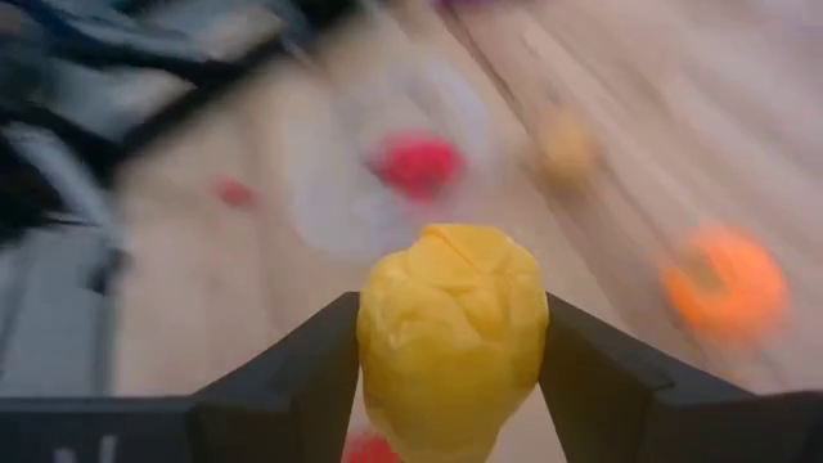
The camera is 29.5cm above the tabletop.
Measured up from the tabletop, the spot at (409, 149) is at 4.6cm.
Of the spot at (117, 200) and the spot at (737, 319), the spot at (117, 200) is lower.
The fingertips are 19.2cm off the tabletop.
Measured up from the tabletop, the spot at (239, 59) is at 2.7cm.
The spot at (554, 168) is 2.3cm above the tabletop.
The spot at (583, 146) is 2.8cm above the tabletop.
